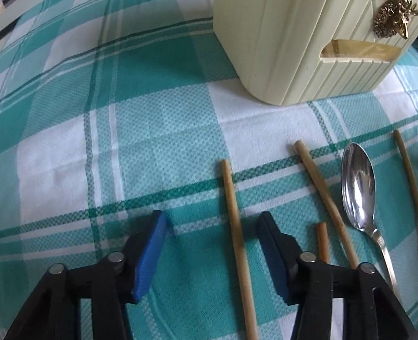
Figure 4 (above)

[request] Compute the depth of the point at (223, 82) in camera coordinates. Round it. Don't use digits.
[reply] six inches
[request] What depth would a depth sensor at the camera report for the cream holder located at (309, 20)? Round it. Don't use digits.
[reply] three inches
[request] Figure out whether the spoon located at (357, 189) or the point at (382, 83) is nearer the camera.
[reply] the spoon located at (357, 189)
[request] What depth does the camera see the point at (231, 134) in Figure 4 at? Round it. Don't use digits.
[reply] six inches
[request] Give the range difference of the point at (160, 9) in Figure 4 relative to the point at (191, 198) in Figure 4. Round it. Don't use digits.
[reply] three inches
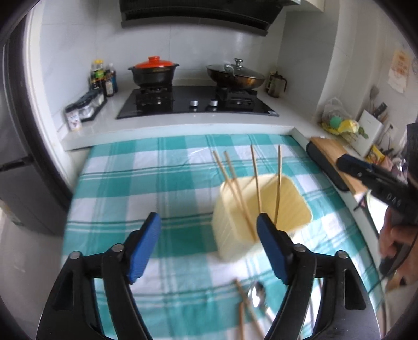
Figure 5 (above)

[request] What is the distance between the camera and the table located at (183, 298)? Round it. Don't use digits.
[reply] nine inches
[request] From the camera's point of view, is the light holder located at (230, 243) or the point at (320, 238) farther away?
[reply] the point at (320, 238)
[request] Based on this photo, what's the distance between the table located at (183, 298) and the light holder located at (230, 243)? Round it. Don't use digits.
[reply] six inches
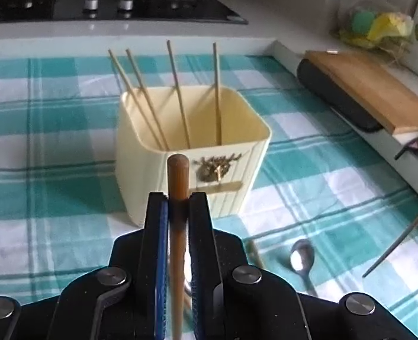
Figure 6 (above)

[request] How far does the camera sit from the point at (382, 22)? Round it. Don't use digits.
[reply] thirty-four inches
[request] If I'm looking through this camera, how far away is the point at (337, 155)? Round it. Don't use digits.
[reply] twenty-six inches
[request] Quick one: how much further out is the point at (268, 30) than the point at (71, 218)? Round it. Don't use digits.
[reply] twenty inches
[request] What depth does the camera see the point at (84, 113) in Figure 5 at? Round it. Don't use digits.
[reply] twenty inches
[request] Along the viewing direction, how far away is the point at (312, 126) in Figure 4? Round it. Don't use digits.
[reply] six inches
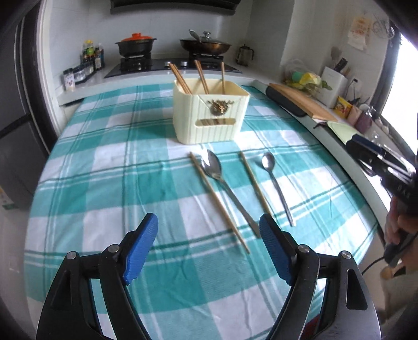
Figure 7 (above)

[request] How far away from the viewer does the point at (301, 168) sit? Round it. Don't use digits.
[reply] fifteen inches
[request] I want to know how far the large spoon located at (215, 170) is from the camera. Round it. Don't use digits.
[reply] twelve inches
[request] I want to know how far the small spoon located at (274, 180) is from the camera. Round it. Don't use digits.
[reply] thirteen inches
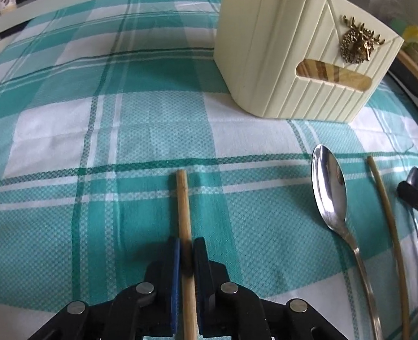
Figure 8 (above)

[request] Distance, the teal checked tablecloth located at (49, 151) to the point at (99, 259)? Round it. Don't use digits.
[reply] four inches
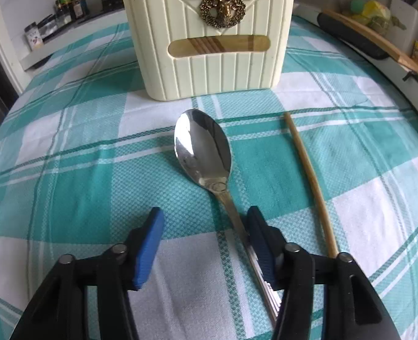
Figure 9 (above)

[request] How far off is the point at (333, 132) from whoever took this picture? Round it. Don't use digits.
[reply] six inches
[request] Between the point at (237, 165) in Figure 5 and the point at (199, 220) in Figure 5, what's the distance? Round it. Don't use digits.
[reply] nine inches
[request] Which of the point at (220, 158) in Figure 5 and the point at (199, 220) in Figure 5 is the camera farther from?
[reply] the point at (220, 158) in Figure 5
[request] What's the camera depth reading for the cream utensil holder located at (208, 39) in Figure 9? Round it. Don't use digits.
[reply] five inches
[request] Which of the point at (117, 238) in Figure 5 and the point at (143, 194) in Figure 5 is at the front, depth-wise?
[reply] the point at (117, 238) in Figure 5
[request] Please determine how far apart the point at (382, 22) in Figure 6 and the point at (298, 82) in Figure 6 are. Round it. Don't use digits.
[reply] thirteen inches
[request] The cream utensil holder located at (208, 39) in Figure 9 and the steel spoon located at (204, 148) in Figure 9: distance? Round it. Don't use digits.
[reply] four inches
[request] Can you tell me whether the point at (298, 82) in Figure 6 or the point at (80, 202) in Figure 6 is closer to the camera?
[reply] the point at (80, 202) in Figure 6
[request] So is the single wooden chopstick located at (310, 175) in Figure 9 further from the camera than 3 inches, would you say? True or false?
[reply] true
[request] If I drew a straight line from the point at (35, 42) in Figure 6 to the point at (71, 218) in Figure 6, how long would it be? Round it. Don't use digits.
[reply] seventeen inches
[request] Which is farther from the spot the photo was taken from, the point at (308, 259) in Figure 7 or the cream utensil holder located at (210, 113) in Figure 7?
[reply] the cream utensil holder located at (210, 113) in Figure 7
